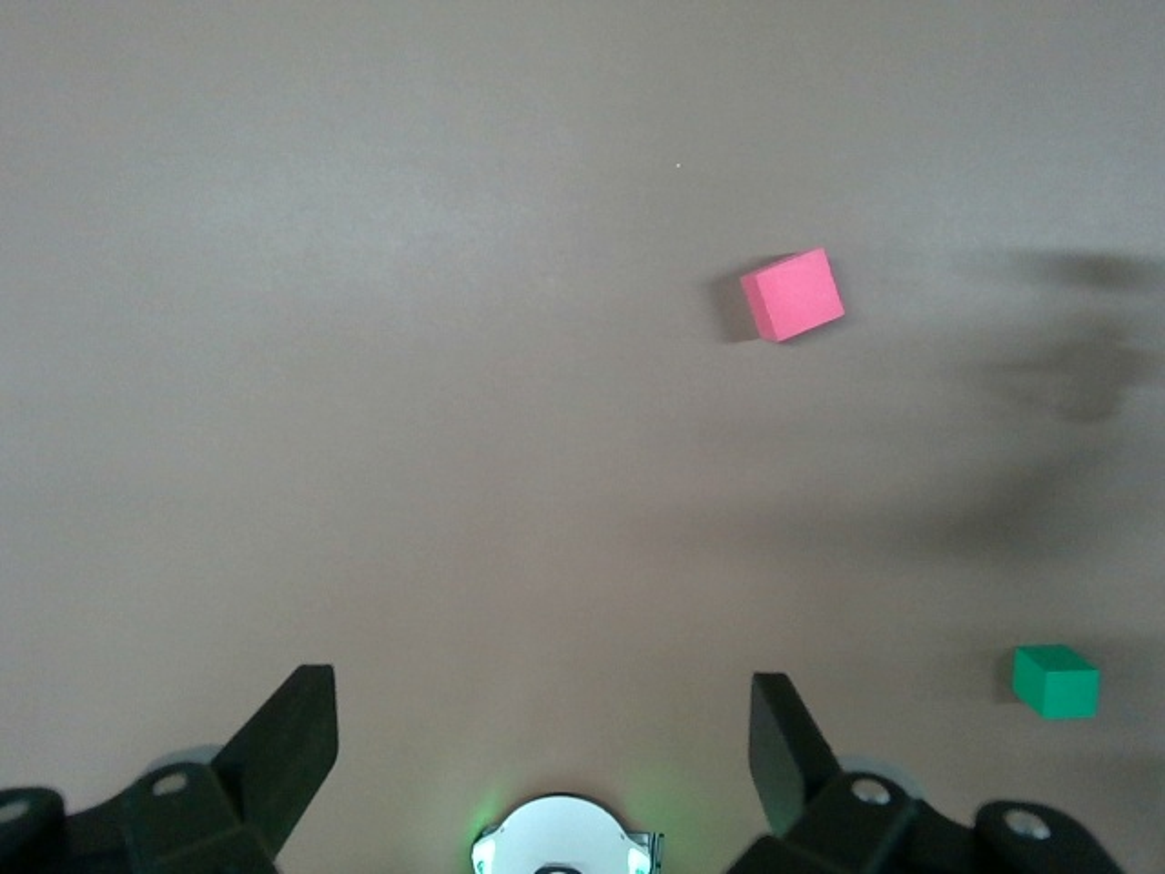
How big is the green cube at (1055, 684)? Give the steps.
Physical size ≈ 7.1 cm
Edge pixels: (1055, 645), (1055, 720)
Apparent size = 720 - 645 = 75 px
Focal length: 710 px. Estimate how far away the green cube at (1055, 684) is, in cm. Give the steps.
Depth = focal length * physical size / apparent size = 710 * 7.1 / 75 = 67.2 cm
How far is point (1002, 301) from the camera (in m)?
0.64
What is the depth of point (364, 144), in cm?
61.9
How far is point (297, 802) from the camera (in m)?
0.13
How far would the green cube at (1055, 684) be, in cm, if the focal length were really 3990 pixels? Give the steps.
Depth = focal length * physical size / apparent size = 3990 * 7.1 / 75 = 377.7 cm
